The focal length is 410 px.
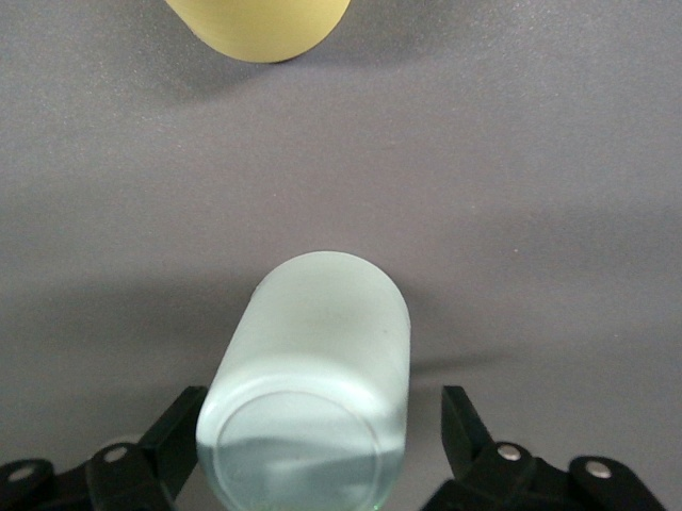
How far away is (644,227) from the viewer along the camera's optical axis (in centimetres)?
17.4

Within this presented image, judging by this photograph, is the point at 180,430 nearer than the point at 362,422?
No

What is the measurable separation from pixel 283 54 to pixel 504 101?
0.293 feet

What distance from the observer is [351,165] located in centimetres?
17.2

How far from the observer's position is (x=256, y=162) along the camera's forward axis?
0.173m

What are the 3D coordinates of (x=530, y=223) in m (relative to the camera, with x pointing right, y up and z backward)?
(0.079, 0.015, -0.175)

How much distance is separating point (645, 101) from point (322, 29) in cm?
13.0

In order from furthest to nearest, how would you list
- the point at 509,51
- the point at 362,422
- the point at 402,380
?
1. the point at 509,51
2. the point at 402,380
3. the point at 362,422

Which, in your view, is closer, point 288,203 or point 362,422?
point 362,422

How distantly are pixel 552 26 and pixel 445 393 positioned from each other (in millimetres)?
145

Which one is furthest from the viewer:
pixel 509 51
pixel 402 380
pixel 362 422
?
pixel 509 51

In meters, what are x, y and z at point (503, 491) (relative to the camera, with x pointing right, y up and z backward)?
(0.035, -0.052, -0.090)

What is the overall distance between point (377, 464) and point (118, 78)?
0.173m

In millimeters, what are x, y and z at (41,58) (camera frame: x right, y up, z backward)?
(-123, 81, -166)

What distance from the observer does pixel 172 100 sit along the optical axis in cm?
16.9

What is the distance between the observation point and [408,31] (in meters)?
0.160

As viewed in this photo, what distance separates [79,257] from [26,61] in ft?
0.271

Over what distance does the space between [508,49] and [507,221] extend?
0.068 metres

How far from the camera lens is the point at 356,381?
0.351 feet

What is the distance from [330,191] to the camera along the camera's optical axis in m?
0.175

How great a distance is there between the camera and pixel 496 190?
0.566 feet

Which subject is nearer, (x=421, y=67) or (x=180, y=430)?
(x=180, y=430)

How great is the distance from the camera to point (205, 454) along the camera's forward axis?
0.112 m
